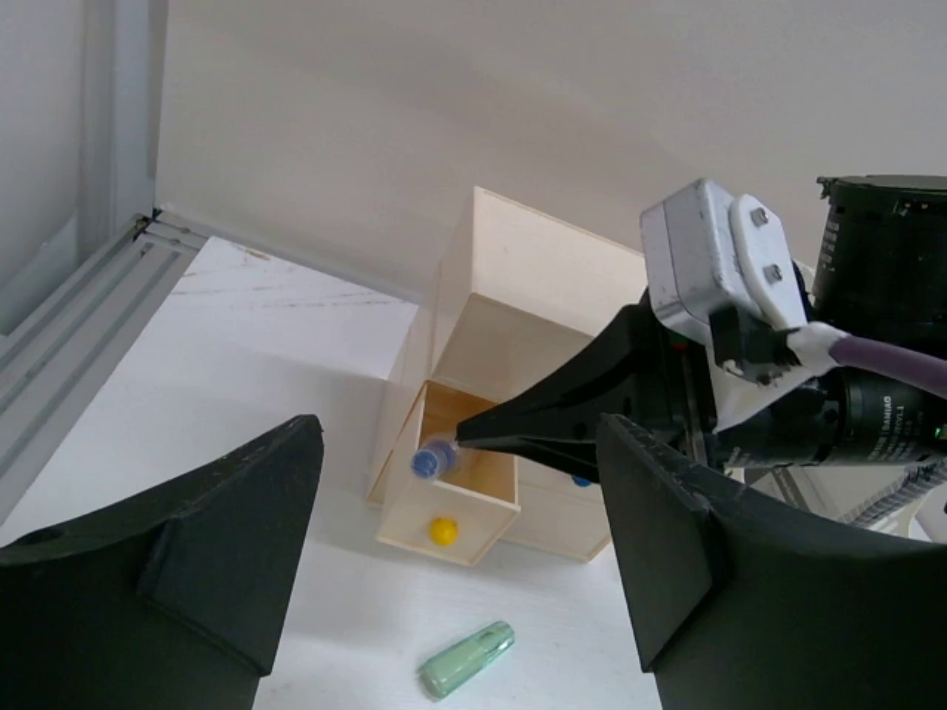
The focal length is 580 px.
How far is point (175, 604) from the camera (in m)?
0.079
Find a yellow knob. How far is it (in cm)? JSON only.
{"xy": [441, 531], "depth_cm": 37.1}
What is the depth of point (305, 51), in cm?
59.8
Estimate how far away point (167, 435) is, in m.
0.476
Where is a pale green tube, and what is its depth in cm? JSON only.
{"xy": [446, 672], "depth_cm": 41.6}
